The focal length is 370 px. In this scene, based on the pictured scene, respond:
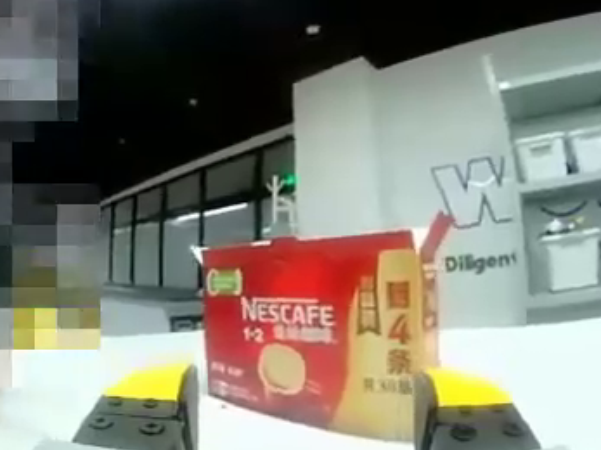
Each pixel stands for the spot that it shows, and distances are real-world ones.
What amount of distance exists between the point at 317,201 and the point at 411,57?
141.3 cm

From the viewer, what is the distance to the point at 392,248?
26.8 cm

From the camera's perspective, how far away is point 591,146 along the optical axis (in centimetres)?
139.5

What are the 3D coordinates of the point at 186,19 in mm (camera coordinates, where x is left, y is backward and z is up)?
(806, -2175, 1414)

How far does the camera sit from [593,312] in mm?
1527

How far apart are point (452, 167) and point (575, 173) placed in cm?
99.5

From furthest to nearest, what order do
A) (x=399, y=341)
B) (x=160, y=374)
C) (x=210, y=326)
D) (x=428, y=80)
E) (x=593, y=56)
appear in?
(x=428, y=80) → (x=593, y=56) → (x=210, y=326) → (x=399, y=341) → (x=160, y=374)

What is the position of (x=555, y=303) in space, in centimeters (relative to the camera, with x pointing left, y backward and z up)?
(-120.4, -141.6, -39.9)

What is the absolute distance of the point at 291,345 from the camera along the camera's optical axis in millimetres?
316

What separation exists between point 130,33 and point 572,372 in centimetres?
292.0

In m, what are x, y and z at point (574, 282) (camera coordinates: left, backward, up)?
(-1.311, -1.396, -0.307)

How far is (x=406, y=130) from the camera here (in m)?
2.622

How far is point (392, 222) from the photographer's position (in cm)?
264.1

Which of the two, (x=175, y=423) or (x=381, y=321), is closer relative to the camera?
(x=175, y=423)

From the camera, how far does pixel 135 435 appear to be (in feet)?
0.217

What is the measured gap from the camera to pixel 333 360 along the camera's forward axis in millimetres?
289

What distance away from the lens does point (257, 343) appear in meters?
0.339

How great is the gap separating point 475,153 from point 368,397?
7.947 feet

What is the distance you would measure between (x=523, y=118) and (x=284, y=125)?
100.42 inches

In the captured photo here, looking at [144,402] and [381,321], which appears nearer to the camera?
[144,402]

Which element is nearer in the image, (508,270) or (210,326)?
(210,326)

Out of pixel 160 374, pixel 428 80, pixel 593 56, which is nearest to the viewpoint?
pixel 160 374

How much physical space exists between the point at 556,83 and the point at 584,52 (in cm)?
79.9
